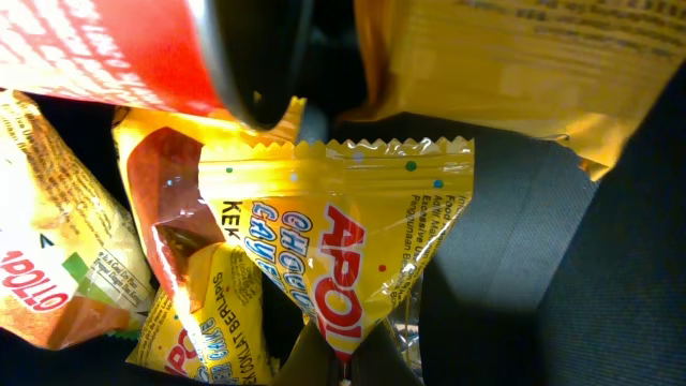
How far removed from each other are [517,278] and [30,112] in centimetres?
14.0

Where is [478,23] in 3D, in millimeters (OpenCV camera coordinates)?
(25, -31, 63)

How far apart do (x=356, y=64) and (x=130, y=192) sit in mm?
68

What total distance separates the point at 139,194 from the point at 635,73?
111 mm

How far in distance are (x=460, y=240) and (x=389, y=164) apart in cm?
6.1

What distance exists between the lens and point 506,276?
4.77 inches

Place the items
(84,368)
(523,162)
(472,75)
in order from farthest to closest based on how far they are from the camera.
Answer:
(84,368), (523,162), (472,75)

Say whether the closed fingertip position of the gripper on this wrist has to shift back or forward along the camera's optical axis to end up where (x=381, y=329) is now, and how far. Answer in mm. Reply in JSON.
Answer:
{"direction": "back", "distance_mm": 21}

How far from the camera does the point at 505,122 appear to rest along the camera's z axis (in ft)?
0.248

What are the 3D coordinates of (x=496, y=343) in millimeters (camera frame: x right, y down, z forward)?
(61, 60, 135)

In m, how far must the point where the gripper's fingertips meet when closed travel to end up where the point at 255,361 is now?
0.043

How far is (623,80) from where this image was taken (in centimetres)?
6.5

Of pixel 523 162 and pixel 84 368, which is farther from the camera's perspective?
pixel 84 368

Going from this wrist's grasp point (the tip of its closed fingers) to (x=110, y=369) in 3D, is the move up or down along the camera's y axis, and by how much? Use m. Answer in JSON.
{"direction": "down", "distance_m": 0.030}

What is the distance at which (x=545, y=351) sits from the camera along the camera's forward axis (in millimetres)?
118

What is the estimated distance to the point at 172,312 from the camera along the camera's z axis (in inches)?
4.51

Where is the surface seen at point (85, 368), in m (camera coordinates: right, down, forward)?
(-0.092, 0.064, 0.125)

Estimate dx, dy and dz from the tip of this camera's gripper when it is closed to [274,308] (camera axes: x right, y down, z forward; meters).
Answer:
(-0.025, 0.011, 0.041)

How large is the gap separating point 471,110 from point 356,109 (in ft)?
0.089

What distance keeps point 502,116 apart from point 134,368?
148 mm

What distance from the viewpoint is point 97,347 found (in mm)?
132

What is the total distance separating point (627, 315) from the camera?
0.283 ft

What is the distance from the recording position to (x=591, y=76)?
65 millimetres

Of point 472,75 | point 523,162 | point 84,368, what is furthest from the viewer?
point 84,368

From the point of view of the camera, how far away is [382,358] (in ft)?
0.209

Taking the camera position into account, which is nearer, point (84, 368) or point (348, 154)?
point (348, 154)

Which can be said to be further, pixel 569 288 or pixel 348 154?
pixel 569 288
